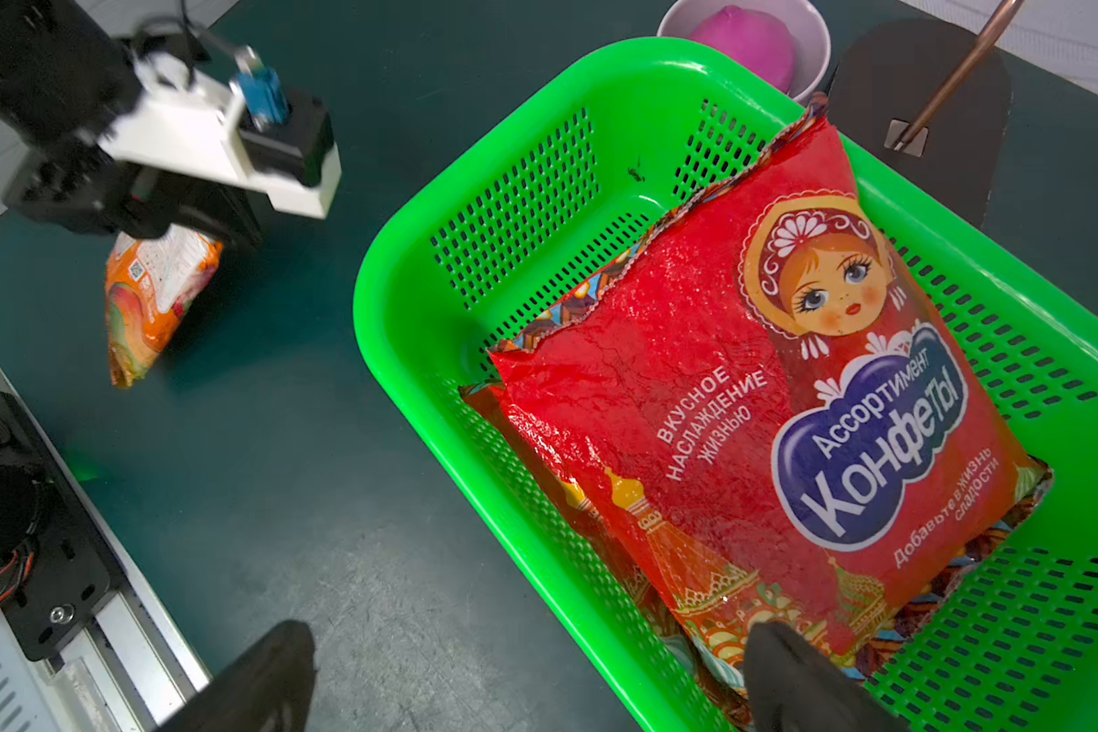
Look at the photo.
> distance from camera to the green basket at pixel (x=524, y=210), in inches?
12.0 in.
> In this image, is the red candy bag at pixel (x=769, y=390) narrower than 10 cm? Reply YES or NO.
NO.
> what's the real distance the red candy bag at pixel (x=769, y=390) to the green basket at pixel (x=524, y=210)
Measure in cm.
18.4 cm.
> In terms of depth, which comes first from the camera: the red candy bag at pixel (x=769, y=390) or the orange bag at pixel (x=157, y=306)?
The red candy bag.
